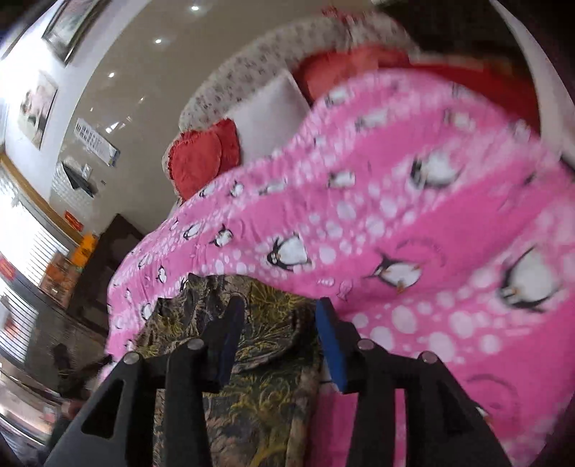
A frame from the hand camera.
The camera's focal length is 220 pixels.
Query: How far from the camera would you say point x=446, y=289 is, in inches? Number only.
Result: 4.8
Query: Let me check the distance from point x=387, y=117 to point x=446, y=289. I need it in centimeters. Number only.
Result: 22.5
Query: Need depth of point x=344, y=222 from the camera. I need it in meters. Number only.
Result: 0.218
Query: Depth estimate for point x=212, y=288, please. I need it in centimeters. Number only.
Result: 27.8
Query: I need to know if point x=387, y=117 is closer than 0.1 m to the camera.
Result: no
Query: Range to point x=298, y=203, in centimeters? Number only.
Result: 25.7
